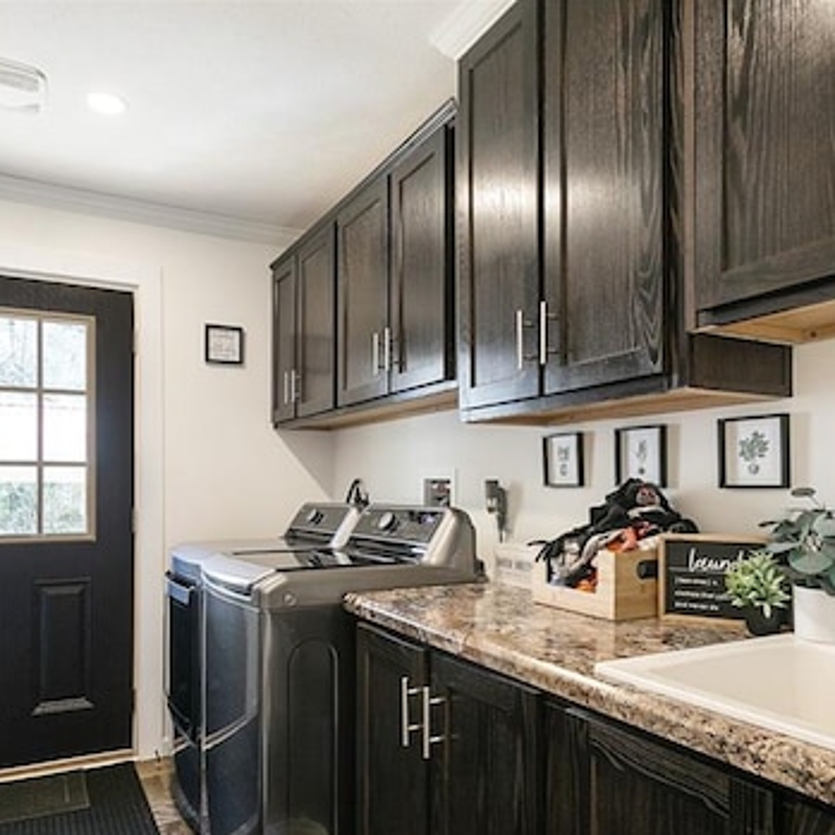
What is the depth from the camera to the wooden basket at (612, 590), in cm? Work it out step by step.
Edges: (531, 589), (659, 584)
True size parallel to the image plane ≈ 27.2 cm
Apparent size = √((659 - 531)² + (589 - 584)²) = 128 px
Focal length ≈ 700 px
Depth = focal length · true size / apparent size = 700 · 27.2 / 128 = 148.8 cm
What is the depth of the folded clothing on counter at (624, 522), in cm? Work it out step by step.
Edges: (537, 561), (669, 500)
True size parallel to the image plane ≈ 33.9 cm
Apparent size = √((669 - 537)² + (561 - 500)²) = 145 px
Depth = focal length · true size / apparent size = 700 · 33.9 / 145 = 163.7 cm
